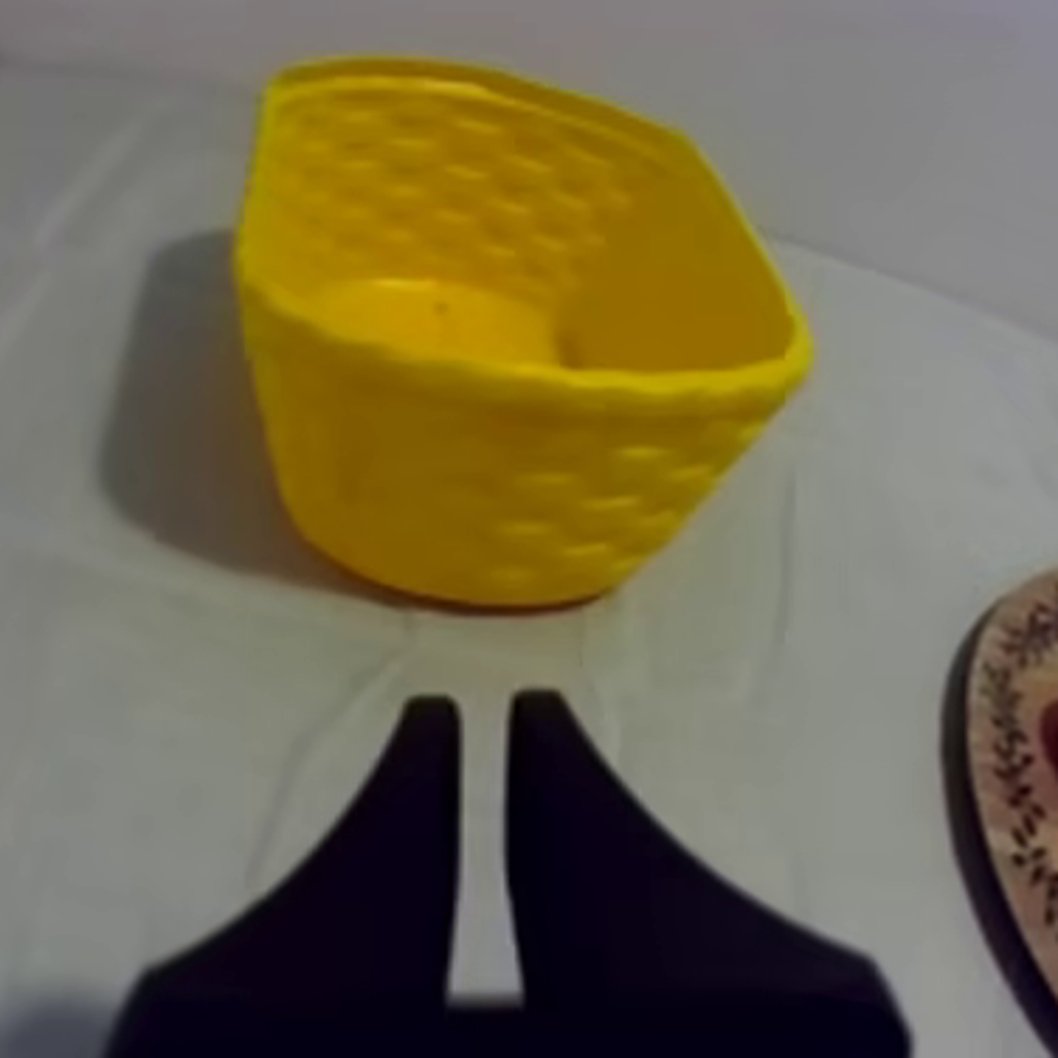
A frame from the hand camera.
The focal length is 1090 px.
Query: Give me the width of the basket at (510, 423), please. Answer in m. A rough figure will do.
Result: Approx. 0.18 m.
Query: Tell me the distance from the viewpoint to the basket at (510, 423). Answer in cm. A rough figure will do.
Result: Approx. 32 cm.
